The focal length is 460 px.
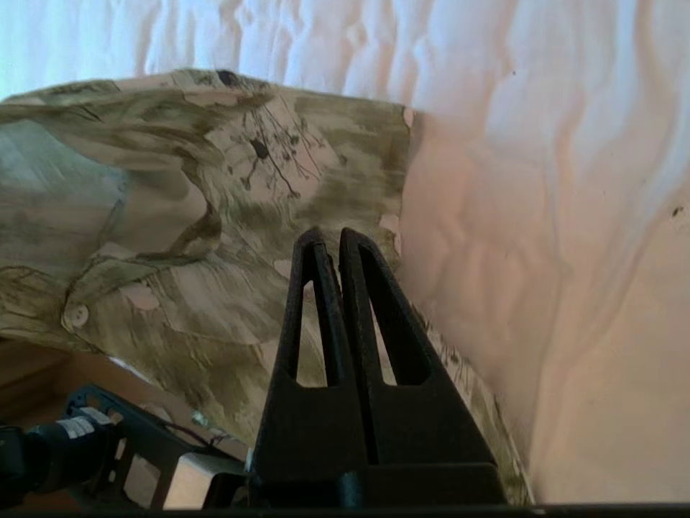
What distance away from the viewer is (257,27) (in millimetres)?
433

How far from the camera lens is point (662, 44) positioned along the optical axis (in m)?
0.30

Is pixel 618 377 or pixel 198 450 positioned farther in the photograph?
pixel 198 450

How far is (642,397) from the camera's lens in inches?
13.06

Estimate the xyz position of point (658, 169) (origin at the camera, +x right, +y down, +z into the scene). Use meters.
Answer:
(0.196, -0.056, 0.307)

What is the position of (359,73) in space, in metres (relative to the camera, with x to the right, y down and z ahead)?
(0.011, -0.158, 0.396)

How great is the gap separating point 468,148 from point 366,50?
0.12 metres

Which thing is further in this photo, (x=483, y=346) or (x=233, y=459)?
(x=233, y=459)

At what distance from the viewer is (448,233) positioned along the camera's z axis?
0.38 meters

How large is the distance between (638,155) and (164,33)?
1.509 ft

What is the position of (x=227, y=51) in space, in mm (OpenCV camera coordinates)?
(-119, -209, 454)

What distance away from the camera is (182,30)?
18.77 inches

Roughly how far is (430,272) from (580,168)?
0.13 meters

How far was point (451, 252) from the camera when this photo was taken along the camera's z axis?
14.93 inches

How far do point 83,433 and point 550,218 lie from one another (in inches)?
23.11

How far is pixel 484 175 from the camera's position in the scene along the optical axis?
0.37 meters

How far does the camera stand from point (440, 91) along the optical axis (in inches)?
14.58

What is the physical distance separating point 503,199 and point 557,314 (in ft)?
0.30

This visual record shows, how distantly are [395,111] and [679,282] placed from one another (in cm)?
22.3

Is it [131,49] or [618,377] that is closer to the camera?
[618,377]

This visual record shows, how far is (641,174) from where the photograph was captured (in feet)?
1.02
